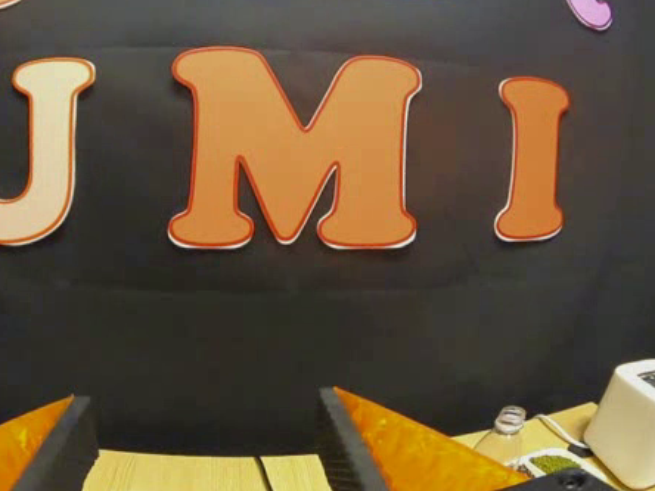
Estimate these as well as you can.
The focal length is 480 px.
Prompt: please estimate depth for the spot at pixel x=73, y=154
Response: about 545 millimeters

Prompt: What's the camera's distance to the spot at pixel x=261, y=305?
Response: about 635 millimeters

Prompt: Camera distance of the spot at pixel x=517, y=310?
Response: about 727 millimeters

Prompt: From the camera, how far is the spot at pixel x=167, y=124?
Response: about 572 millimeters

